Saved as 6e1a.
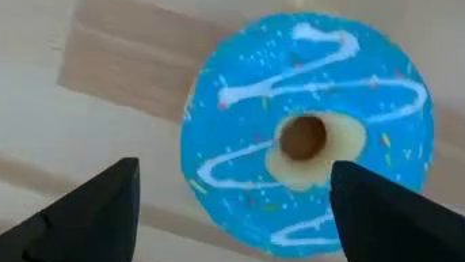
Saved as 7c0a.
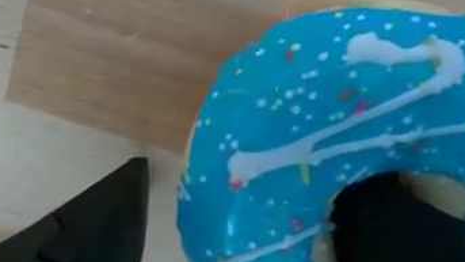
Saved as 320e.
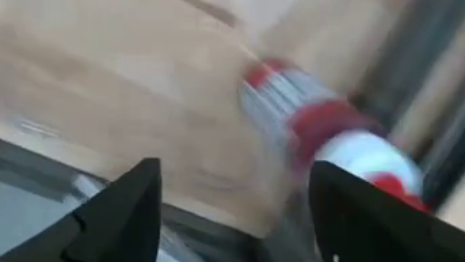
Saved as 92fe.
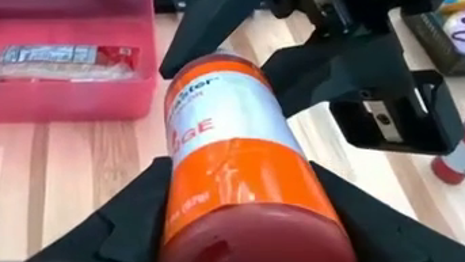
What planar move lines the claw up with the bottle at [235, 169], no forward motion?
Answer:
Left 0.4 cm; up 1.8 cm.
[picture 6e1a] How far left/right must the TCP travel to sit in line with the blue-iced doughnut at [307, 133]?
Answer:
Right 2.8 cm.
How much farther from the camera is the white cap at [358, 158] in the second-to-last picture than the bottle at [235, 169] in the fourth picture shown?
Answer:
5.6 cm.
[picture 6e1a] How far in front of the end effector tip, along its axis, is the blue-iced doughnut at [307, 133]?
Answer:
About 4.4 cm.
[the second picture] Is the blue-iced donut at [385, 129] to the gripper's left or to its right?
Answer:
Right.
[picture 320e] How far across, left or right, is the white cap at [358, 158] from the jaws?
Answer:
Right 3.9 cm.
